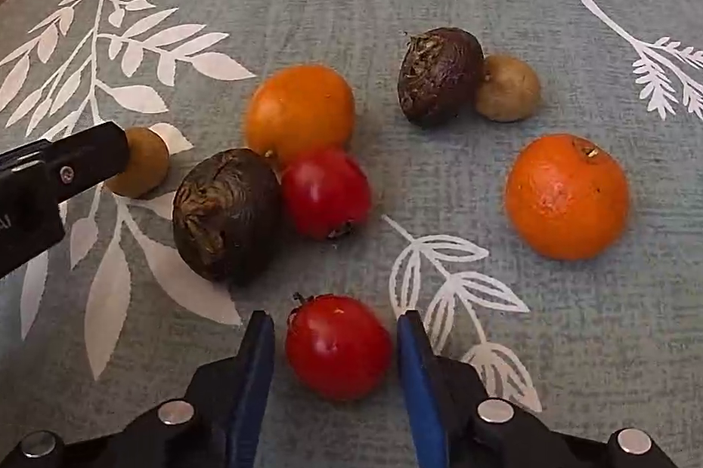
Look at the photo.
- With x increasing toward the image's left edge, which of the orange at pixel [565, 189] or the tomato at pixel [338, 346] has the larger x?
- the tomato
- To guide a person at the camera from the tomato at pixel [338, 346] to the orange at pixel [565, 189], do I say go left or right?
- right
